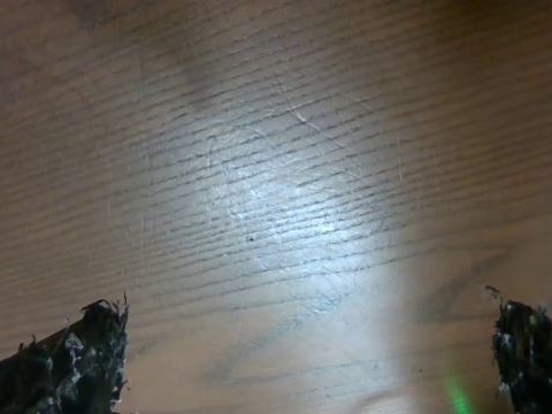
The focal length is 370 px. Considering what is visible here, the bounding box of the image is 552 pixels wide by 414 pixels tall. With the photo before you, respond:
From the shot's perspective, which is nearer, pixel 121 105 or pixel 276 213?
pixel 121 105

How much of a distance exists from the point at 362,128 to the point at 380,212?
43mm

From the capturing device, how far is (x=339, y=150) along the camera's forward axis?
0.513ft

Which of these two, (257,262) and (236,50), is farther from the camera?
(257,262)

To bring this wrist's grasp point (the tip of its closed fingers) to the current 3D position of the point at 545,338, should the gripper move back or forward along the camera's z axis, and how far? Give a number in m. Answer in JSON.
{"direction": "back", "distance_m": 0.021}

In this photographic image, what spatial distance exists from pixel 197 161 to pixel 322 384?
0.557 feet

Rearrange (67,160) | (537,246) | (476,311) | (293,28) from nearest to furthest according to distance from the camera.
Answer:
(293,28) < (67,160) < (537,246) < (476,311)

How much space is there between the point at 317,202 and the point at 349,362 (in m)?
0.119

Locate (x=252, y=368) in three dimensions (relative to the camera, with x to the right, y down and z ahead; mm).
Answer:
(-14, 100, 232)

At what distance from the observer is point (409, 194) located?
16.7 centimetres

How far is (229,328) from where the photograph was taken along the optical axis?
213 millimetres

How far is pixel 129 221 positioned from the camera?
0.176 m

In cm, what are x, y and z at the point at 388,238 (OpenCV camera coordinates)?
(5.5, 1.6, 18.0)

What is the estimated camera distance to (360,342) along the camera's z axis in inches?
8.65

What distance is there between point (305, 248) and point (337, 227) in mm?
20

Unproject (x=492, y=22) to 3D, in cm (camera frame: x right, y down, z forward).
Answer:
(7.9, -6.7, 12.9)

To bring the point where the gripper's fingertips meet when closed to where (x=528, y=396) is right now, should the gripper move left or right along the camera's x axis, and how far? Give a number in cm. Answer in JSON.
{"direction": "right", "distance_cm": 5.0}

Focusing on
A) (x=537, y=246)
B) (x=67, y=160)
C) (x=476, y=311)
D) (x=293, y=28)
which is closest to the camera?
(x=293, y=28)

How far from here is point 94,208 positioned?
0.565ft

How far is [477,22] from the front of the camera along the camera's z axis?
129 mm

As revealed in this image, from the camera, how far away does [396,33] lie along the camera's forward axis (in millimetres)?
132

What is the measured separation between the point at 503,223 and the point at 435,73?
0.281ft

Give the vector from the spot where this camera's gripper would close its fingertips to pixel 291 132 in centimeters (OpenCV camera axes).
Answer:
(0.0, -6.5, 5.8)

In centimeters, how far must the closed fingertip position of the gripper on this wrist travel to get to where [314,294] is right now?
10.6

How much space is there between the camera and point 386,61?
0.137m

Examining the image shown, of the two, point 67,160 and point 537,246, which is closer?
point 67,160

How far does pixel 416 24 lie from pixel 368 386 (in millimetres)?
217
